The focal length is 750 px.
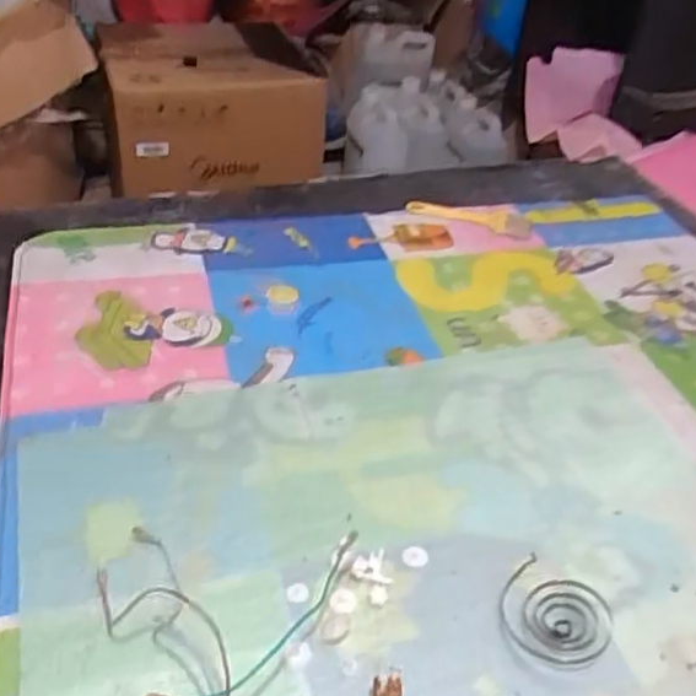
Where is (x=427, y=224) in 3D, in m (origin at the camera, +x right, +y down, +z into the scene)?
(0.107, -0.166, 1.006)

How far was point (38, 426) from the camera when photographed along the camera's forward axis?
681 millimetres

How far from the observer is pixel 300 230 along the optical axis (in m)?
0.985

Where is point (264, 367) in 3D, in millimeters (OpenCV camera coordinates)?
(-85, 20, 772)

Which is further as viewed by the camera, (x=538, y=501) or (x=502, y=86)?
(x=502, y=86)

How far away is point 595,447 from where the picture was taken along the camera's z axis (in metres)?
0.709

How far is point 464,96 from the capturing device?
1.592 m

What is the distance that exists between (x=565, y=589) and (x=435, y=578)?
0.326ft

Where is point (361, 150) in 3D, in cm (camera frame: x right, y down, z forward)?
(2.9, -42.0, 159.7)

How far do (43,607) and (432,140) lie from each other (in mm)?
1250

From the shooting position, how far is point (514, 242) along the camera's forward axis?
99.6cm

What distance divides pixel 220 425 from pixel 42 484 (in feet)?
0.523

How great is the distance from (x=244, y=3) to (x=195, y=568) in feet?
4.339

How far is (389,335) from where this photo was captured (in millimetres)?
825

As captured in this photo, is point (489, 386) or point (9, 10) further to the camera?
point (9, 10)

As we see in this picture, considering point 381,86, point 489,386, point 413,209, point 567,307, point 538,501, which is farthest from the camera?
point 381,86

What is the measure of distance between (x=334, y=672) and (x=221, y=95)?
0.966m

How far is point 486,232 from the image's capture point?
1012 mm

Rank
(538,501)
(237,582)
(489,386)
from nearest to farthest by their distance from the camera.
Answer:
(237,582) → (538,501) → (489,386)

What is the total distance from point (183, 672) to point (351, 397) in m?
0.311

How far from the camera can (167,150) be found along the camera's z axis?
1.235 metres

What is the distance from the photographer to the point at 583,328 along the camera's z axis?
0.859m

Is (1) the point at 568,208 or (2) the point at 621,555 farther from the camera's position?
(1) the point at 568,208
